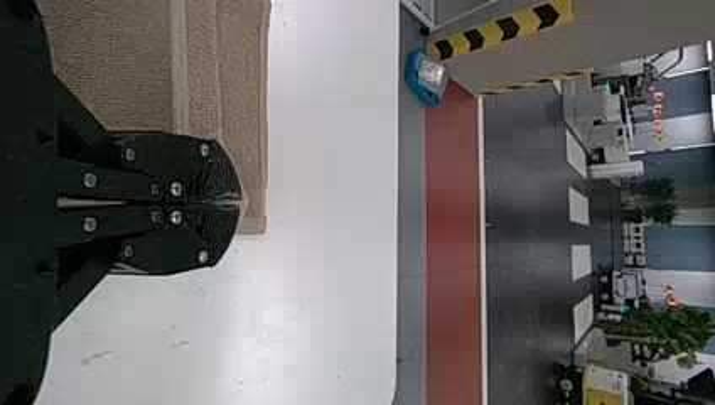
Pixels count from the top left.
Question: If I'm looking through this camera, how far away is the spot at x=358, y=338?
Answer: 16.2 inches.

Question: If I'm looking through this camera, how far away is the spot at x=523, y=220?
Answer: 150.6 inches.

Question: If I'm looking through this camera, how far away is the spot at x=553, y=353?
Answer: 177.5 inches.

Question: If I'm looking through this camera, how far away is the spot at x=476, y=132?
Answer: 115.1 inches.

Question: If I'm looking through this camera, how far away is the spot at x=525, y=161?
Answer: 158.0 inches.

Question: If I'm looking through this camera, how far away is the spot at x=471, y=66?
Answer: 92.3 inches.

